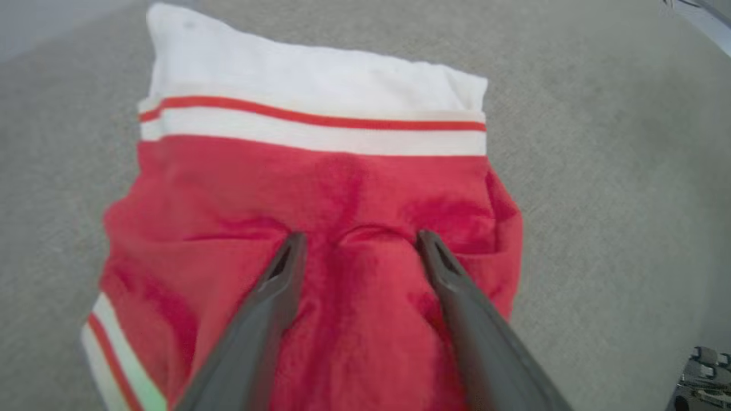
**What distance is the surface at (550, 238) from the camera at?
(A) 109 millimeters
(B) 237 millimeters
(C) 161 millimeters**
C

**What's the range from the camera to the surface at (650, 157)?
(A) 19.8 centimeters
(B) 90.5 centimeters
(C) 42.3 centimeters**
A

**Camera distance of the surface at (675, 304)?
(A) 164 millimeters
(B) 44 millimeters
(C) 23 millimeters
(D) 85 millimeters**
A

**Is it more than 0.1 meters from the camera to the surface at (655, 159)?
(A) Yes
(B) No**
A

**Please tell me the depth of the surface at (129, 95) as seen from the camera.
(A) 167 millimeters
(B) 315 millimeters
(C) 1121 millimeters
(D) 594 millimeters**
A

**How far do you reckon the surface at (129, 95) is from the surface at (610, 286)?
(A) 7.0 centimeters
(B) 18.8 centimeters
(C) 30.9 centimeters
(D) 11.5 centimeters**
C

